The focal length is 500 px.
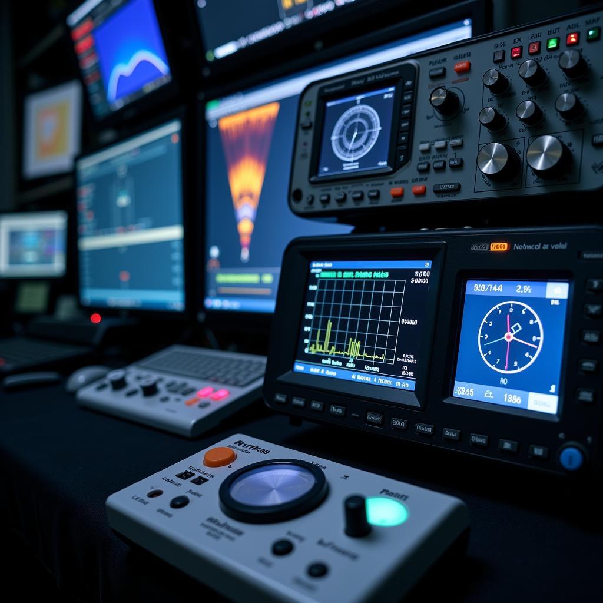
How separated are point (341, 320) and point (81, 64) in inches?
63.1

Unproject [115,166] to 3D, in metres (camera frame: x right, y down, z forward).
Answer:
(-0.51, -0.37, 1.38)

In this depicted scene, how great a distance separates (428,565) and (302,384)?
0.27 metres

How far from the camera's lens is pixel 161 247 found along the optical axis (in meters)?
1.23

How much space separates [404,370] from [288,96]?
0.61m

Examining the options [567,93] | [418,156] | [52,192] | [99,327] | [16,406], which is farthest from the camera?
[52,192]

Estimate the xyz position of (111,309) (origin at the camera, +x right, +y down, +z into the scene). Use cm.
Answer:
(-54, 2, 143)

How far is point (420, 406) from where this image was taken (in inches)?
18.7

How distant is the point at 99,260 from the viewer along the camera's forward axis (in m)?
1.48

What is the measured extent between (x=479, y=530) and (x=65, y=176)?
2.43 metres

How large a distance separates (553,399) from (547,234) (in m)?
0.14

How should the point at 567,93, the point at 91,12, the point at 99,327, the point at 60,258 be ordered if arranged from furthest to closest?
the point at 60,258, the point at 91,12, the point at 99,327, the point at 567,93

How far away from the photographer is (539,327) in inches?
17.3

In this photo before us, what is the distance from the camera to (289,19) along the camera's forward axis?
1.02m

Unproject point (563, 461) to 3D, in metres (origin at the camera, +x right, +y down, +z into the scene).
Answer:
(0.20, 0.12, 0.38)

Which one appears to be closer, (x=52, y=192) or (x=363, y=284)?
(x=363, y=284)

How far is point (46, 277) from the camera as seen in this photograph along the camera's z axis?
6.56 feet

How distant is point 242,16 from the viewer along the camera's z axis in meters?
1.12

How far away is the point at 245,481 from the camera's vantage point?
432 mm

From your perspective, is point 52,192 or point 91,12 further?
point 52,192

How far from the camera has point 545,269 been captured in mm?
435

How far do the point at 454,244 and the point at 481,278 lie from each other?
0.14 feet

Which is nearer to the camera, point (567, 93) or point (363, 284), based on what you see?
point (567, 93)
